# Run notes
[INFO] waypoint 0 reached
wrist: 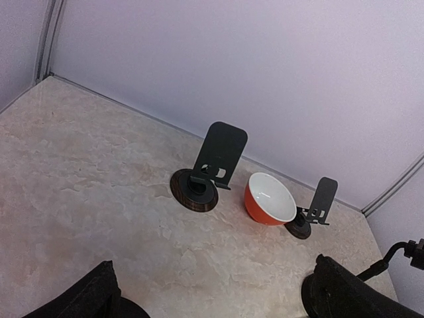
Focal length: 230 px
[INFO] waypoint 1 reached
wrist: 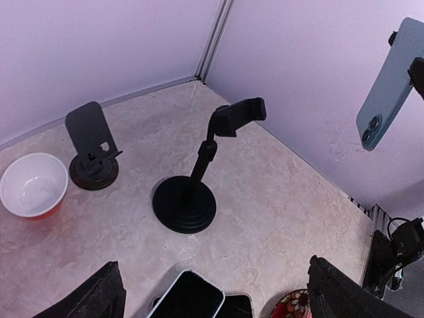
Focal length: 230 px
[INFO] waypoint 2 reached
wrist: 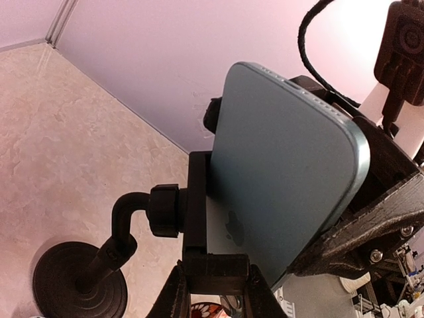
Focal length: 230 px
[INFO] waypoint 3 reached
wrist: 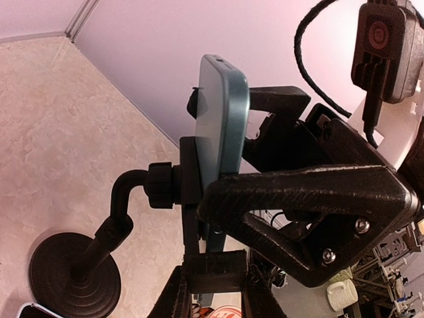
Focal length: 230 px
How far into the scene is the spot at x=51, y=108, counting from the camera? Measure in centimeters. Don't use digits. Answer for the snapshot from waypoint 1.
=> Forty-three centimetres.
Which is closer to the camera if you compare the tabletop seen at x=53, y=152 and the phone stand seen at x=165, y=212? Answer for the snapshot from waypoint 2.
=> The phone stand.
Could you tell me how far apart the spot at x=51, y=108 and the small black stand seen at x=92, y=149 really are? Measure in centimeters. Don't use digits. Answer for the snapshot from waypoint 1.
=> Twenty-two centimetres.
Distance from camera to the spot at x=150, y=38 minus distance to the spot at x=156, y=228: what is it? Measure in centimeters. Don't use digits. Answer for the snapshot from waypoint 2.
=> Forty centimetres.
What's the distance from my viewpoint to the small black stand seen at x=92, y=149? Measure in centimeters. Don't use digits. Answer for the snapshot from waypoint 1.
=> Thirty-three centimetres.
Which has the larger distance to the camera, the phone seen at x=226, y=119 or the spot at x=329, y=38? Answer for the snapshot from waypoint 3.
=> The spot at x=329, y=38.
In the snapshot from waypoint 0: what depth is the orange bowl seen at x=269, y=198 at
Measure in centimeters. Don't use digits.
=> Forty-seven centimetres.
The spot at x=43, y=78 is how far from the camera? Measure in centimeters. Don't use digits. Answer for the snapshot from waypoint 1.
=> Thirty-seven centimetres.
